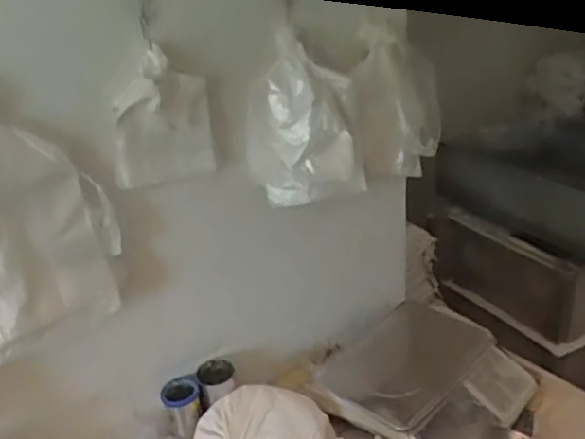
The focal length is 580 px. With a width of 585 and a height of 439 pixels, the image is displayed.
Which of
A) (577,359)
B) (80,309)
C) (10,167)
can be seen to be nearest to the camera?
(10,167)

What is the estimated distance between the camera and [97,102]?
2.720ft

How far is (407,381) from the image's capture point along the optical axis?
123.7cm

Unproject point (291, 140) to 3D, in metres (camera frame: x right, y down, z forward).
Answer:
(-0.002, -0.134, 0.977)

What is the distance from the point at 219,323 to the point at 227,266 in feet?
0.567

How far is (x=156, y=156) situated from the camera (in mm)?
899

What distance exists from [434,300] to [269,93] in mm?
848

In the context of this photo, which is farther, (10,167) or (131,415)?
(131,415)

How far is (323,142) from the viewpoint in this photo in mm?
963

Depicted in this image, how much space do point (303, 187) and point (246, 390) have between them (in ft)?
1.254

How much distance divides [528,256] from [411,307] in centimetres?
48.6

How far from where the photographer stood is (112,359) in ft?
3.398

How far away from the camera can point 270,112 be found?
0.995 meters

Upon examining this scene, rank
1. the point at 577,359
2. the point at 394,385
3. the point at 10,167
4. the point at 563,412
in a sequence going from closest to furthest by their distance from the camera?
1. the point at 10,167
2. the point at 563,412
3. the point at 394,385
4. the point at 577,359

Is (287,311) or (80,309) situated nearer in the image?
(80,309)

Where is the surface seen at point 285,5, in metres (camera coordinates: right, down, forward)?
(-0.012, -0.352, 0.946)

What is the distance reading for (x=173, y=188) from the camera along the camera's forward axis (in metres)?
0.949

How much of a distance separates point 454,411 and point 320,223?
421mm

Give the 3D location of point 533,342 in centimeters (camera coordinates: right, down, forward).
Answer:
(63.6, 32.6, 152.1)

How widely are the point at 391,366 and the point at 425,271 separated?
0.383 meters

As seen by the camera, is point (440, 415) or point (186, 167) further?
point (440, 415)

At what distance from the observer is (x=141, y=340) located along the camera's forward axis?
1.062 metres

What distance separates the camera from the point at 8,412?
91.4cm
